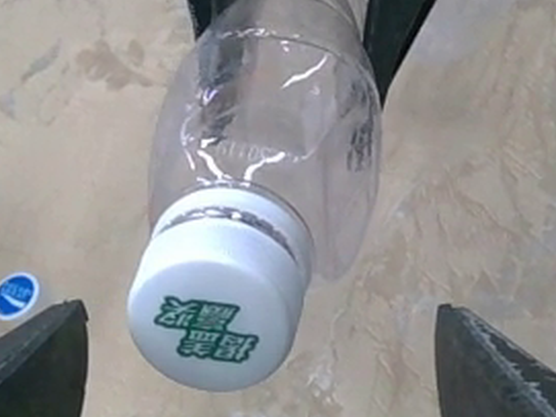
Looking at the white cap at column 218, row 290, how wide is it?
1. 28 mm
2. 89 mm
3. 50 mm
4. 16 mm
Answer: 1.
